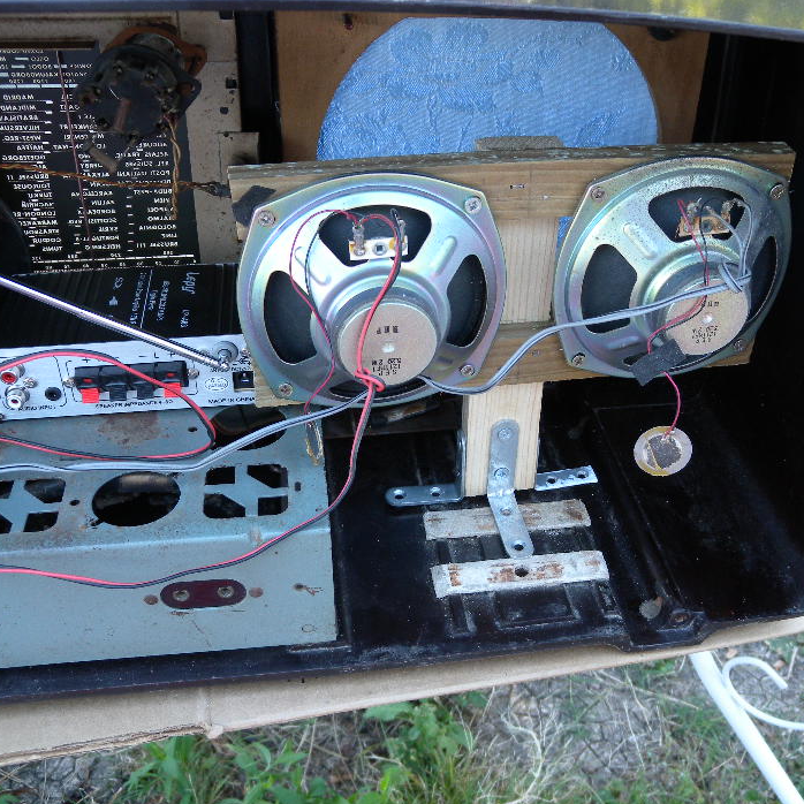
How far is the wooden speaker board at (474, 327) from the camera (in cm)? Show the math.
Edge pixels: (235, 296), (790, 260)
Actual size ≈ 27.8 cm
Size in pixels = √((790 − 235)² + (296 − 260)²) = 556 px
Focal length ≈ 950 px
Depth = focal length × actual size ÷ size in pixels = 950 × 27.8 ÷ 556 = 47.5 cm
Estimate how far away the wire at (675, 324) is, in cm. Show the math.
Edge pixels: (432, 390), (750, 280)
Actual size ≈ 15.3 cm
Size in pixels = √((750 − 432)² + (390 − 280)²) = 336 px
Depth = focal length × actual size ÷ size in pixels = 950 × 15.3 ÷ 336 = 43.3 cm
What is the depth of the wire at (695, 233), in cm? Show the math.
Edge pixels: (699, 219), (667, 440)
Actual size ≈ 10.2 cm
Size in pixels = √((699 − 667)² + (440 − 219)²) = 223 px
Depth = focal length × actual size ÷ size in pixels = 950 × 10.2 ÷ 223 = 43.5 cm
